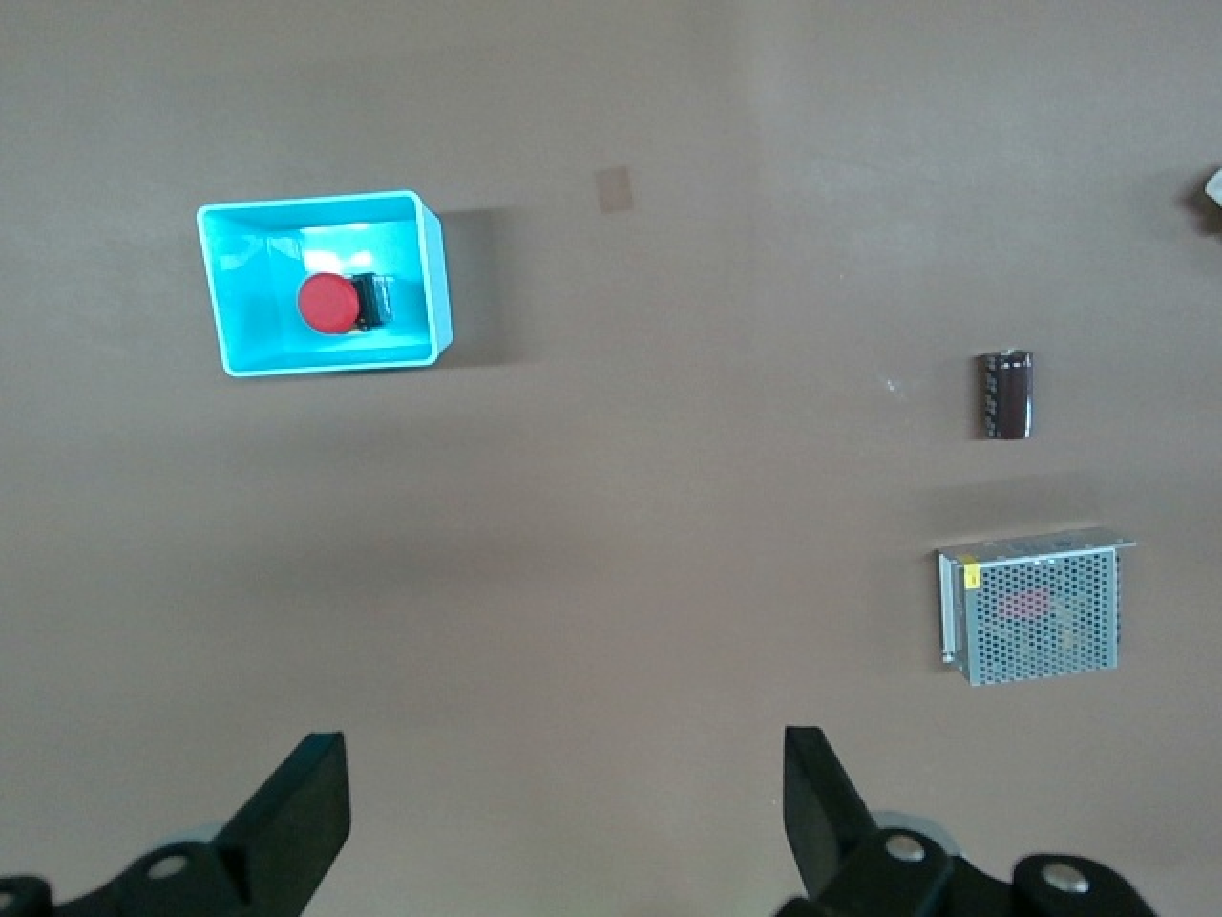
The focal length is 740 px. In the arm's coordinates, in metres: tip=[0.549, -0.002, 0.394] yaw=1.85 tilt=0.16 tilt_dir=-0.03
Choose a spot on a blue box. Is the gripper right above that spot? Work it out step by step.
Blue box: at (434, 308)
Spot straight below the gripper: (628, 423)
Error right in the picture: about -0.122 m
Error up in the picture: about 0.088 m
Picture right, in the arm's axes = (cos(yaw), sin(yaw)) = (cos(1.85), sin(1.85)) = (-0.276, 0.961)
Picture up, in the arm's axes = (-sin(yaw), cos(yaw)) = (-0.961, -0.276)
Move = error right * picture right + error up * picture up = -0.122 * (-0.276, 0.961) + 0.088 * (-0.961, -0.276) = (-0.051, -0.142) m
Goal = tip + move = (0.549, -0.002) + (-0.051, -0.142) = (0.498, -0.144) m
Length of the move = sqrt((-0.051)^2 + (-0.142)^2) = 0.151 m
Lined up (within 0.02 m)? 0.151 >= 0.02, so no
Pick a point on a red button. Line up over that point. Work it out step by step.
Red button: at (327, 304)
Spot straight below the gripper: (628, 423)
Error right in the picture: about -0.186 m
Error up in the picture: about 0.092 m
Picture right, in the arm's axes = (cos(yaw), sin(yaw)) = (cos(1.85), sin(1.85)) = (-0.276, 0.961)
Picture up, in the arm's axes = (-sin(yaw), cos(yaw)) = (-0.961, -0.276)
Move = error right * picture right + error up * picture up = -0.186 * (-0.276, 0.961) + 0.092 * (-0.961, -0.276) = (-0.037, -0.204) m
Goal = tip + move = (0.549, -0.002) + (-0.037, -0.204) = (0.512, -0.206) m
Length of the move = sqrt((-0.037)^2 + (-0.204)^2) = 0.207 m
Already lined up (within 0.02 m)? 0.207 >= 0.02, so no
